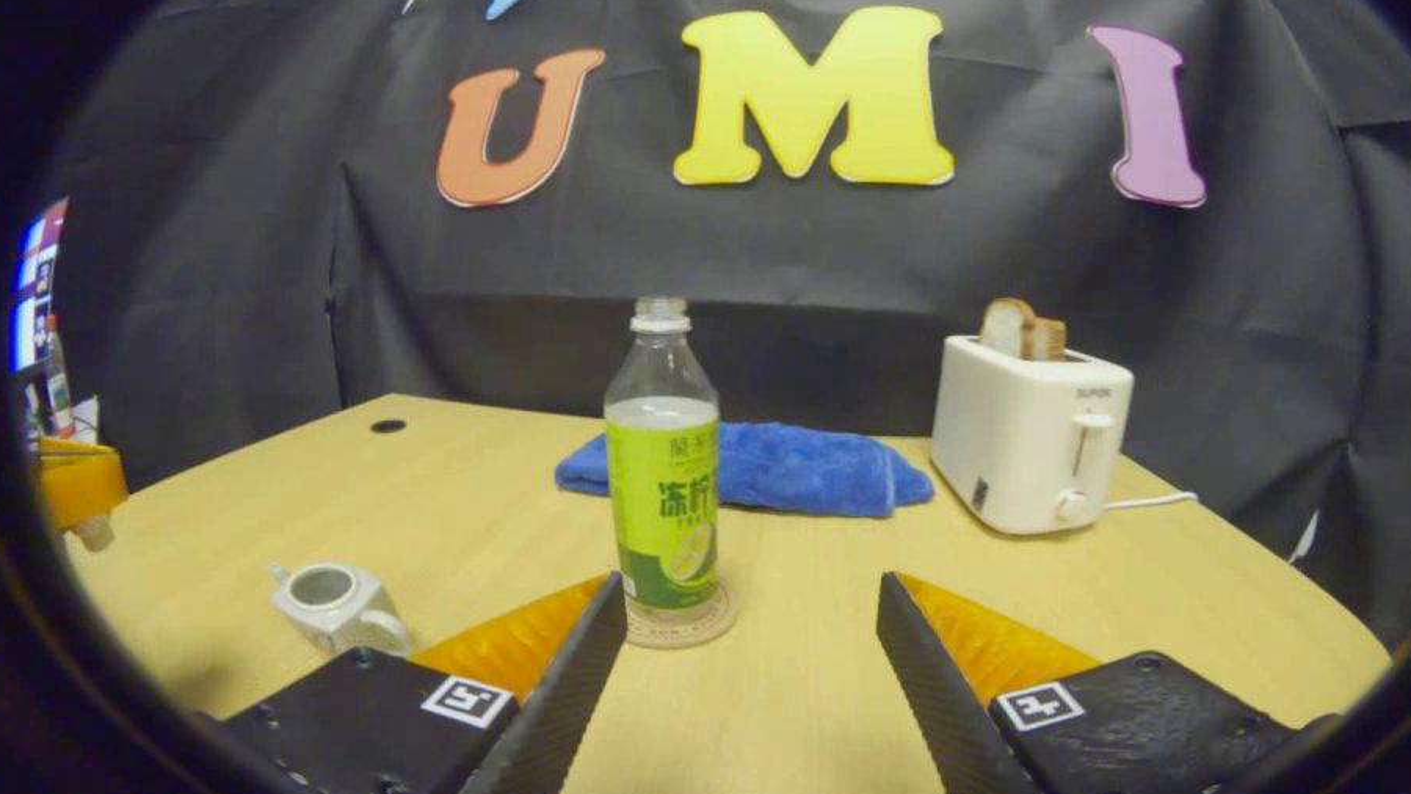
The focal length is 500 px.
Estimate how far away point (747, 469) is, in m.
0.465
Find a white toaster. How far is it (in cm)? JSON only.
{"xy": [1032, 413], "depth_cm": 34.8}
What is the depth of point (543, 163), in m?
0.669
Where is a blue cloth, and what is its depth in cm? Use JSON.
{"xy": [789, 468], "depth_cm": 47.0}
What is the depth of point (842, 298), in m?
0.593
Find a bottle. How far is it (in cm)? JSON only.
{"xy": [656, 397], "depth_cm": 24.9}
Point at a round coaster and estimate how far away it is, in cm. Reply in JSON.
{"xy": [670, 630], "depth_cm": 25.9}
